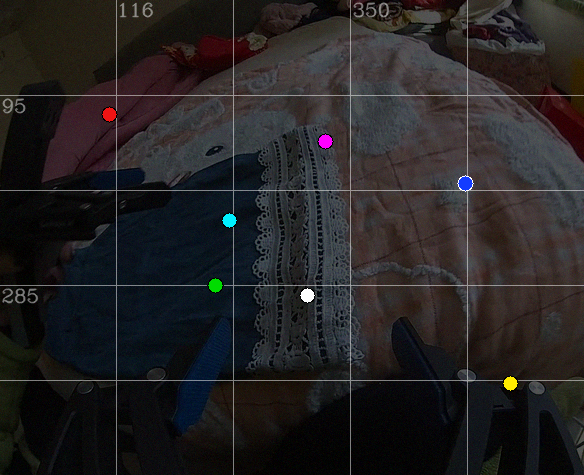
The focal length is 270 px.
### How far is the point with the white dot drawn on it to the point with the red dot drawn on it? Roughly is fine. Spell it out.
ninety centimetres

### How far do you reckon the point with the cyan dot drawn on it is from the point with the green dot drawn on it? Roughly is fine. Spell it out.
six centimetres

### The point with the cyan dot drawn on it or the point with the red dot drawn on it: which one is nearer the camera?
the point with the cyan dot drawn on it

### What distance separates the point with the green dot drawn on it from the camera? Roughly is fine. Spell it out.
nineteen centimetres

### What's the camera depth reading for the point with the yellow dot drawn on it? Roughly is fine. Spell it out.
eleven centimetres

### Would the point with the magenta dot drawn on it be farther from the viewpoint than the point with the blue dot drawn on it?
yes

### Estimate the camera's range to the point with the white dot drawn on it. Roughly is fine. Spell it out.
fifteen centimetres

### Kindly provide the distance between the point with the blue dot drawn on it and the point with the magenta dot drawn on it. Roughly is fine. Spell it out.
twelve centimetres

